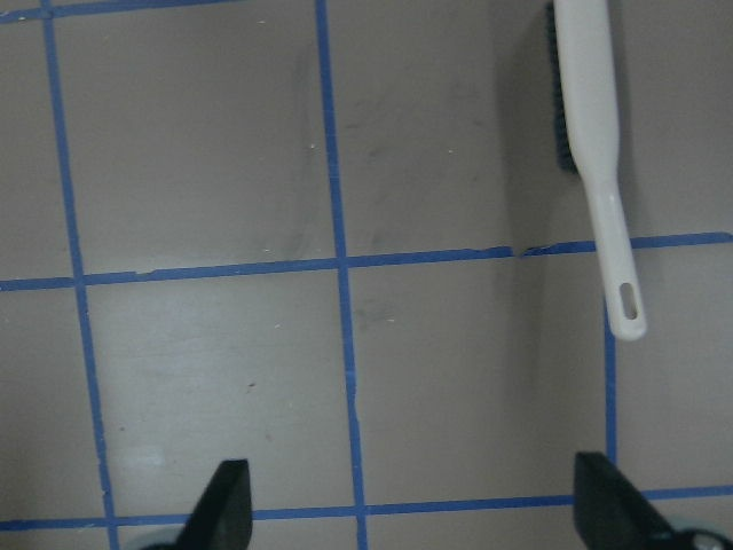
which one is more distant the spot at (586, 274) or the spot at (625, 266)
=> The spot at (586, 274)
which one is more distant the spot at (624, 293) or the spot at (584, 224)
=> The spot at (584, 224)
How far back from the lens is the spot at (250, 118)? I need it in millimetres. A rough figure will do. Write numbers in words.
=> Four hundred sixty-eight millimetres
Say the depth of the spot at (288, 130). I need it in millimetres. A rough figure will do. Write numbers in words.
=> Four hundred sixty-eight millimetres
